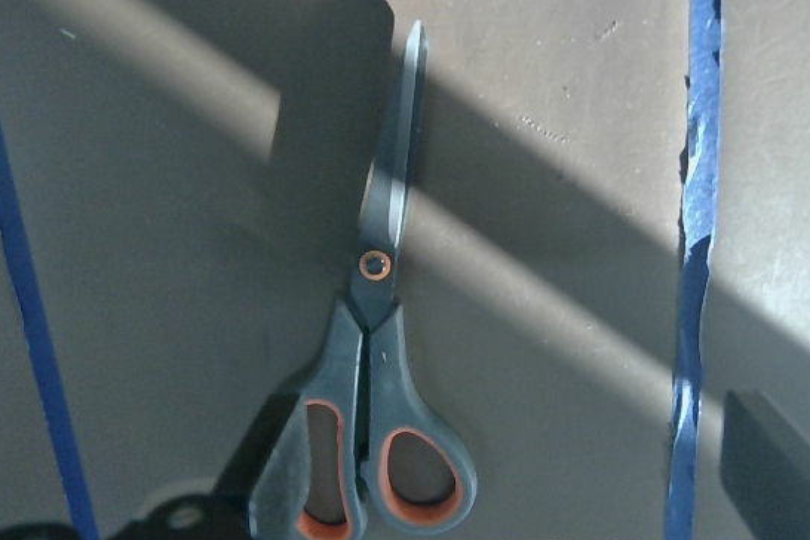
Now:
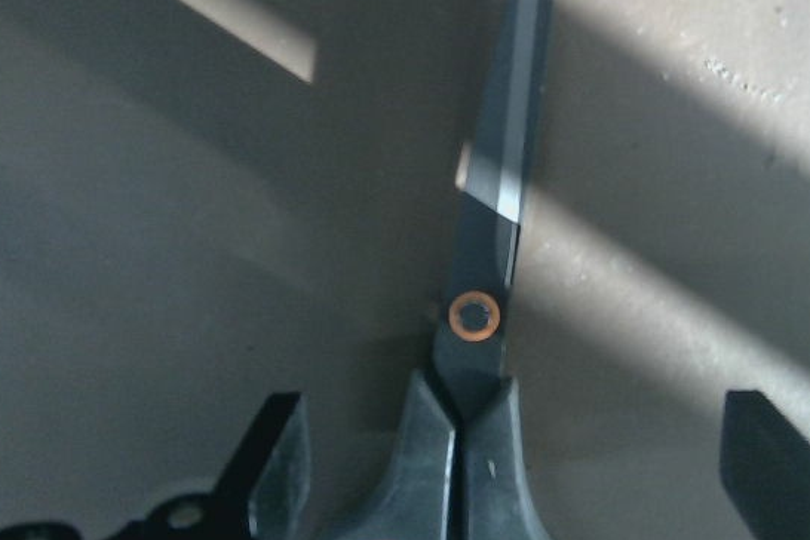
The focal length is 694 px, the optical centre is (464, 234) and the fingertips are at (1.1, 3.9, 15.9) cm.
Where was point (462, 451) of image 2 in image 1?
[367, 346]
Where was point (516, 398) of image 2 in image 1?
[401, 315]
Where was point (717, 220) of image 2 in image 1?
[527, 213]
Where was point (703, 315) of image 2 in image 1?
[520, 270]
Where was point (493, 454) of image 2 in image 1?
[385, 348]
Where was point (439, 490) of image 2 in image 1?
[353, 369]
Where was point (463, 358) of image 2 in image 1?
[368, 290]
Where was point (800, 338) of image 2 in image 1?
[579, 287]
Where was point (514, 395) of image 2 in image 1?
[399, 313]
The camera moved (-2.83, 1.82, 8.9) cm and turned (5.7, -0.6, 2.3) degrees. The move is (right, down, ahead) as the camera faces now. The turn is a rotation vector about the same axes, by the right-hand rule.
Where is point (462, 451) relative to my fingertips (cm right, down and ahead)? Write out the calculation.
Match in image 1: (367, 346)
Lens distortion: small
With the camera's turn undone = (367, 346) rotated by (-5.7, 0.6, -2.3) degrees = (378, 422)
Parallax in x = 378 - 462 = -84 px
Pixels from centre = 378 - 464 = -86 px
Depth = (focal length * move right - pixels from centre * move ahead) / parallax = (694 * (-2.83) - (-86) * 8.9) / (-84) = (-1964.02 - (-765.4)) / (-84) = -1198.62 / (-84) = 14.3 cm
Right of the camera = (x - centre x) * depth / focal length = (462 - 464) * 14.3 / 694 = 0.0 cm
Down from the camera = (y - centre y) * depth / focal length = (451 - 234) * 14.3 / 694 = 4.5 cm
From the fingertips = (right, down, depth) - fingertips = (0.0, 4.5, 14.3) - (1.1, 3.9, 15.9) = (-1.1, 0.6, -1.6) cm
Between the fingers? yes
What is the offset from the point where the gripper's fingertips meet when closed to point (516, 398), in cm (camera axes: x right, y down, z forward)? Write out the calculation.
Match in image 1: (401, 315)
Lens distortion: small
With the camera's turn undone = (401, 315) rotated by (-5.7, 0.6, -2.3) degrees = (412, 388)
Parallax in x = 412 - 516 = -104 px
Pixels from centre = 412 - 464 = -52 px
Depth = (focal length * move right - pixels from centre * move ahead) / parallax = (694 * (-2.83) - (-52) * 8.9) / (-104) = (-1964.02 - (-462.8)) / (-104) = -1501.22 / (-104) = 14.4 cm
Right of the camera = (x - centre x) * depth / focal length = (516 - 464) * 14.4 / 694 = 1.1 cm
Down from the camera = (y - centre y) * depth / focal length = (398 - 234) * 14.4 / 694 = 3.4 cm
From the fingertips = (right, down, depth) - fingertips = (1.1, 3.4, 14.4) - (1.1, 3.9, 15.9) = (0.0, -0.5, -1.5) cm
Between the fingers? yes
